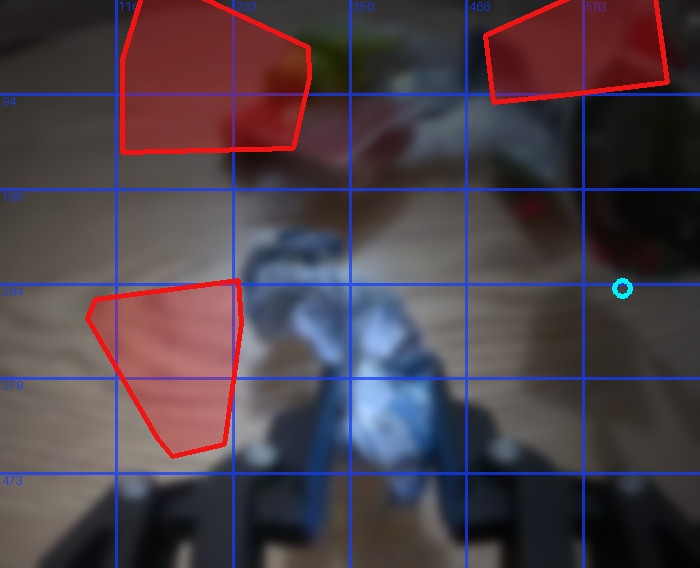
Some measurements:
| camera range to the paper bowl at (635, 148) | 0.129 m |
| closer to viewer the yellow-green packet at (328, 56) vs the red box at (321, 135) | The red box |
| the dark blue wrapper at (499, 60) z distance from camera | 0.236 m |
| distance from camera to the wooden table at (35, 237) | 0.185 m |
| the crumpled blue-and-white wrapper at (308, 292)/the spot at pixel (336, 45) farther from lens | The spot at pixel (336, 45) |
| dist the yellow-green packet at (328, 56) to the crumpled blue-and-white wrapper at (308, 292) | 0.168 m |
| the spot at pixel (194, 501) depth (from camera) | 0.069 m |
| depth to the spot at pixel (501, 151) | 0.231 m |
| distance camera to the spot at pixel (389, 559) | 0.126 m |
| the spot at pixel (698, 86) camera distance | 1.632 m |
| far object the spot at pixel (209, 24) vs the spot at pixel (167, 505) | The spot at pixel (209, 24) |
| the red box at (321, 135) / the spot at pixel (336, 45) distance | 0.078 m |
